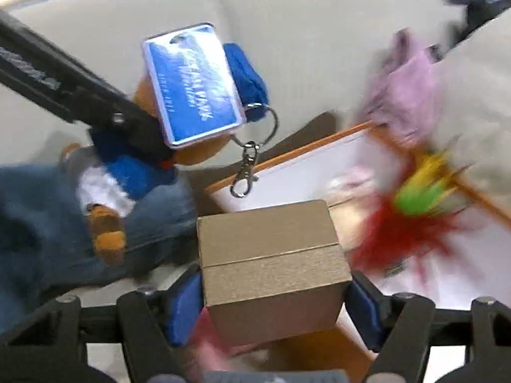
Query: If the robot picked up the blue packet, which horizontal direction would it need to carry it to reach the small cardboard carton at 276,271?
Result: right
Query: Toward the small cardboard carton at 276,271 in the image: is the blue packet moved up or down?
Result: down
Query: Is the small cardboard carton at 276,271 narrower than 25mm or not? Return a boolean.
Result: false
